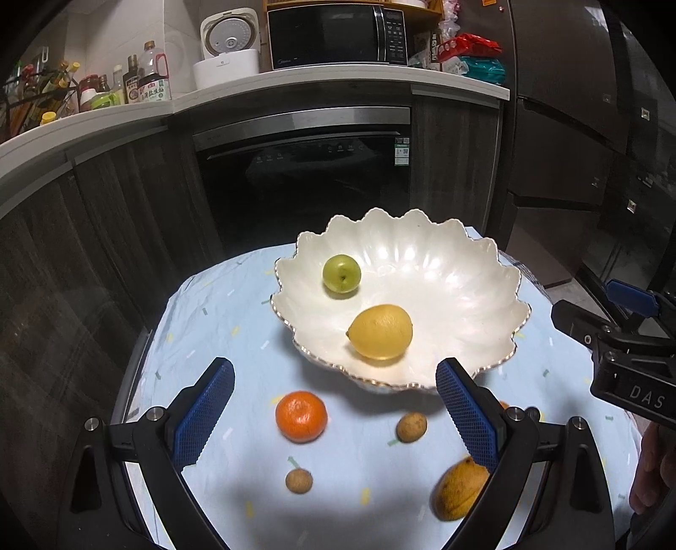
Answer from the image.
> What is the position of the yellow lemon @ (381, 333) expressed in the camera frame? Axes: x right, y down, z forward. Answer in inches.
(1.6, 1.6, 9.0)
> Using a camera-centered coordinate system with x right, y down, z forward, where is the green apple, in inches?
(0.3, -0.6, 12.3)
